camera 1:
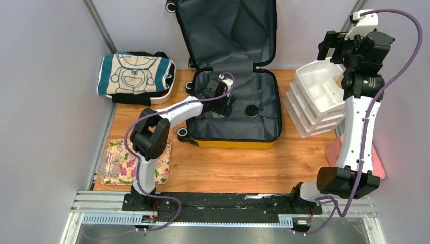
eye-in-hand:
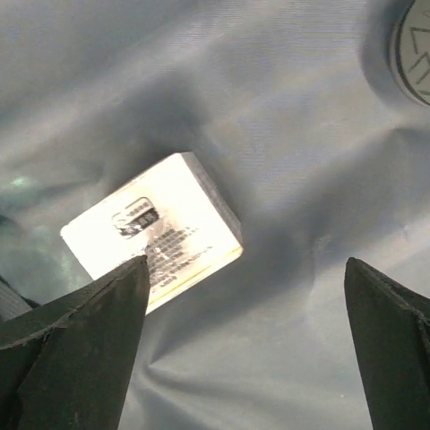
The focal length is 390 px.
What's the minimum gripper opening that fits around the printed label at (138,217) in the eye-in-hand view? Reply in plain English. 11 mm or so.
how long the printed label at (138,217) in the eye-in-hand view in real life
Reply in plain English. I'd guess 17 mm.
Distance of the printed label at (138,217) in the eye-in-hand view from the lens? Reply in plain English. About 149 mm from the camera.
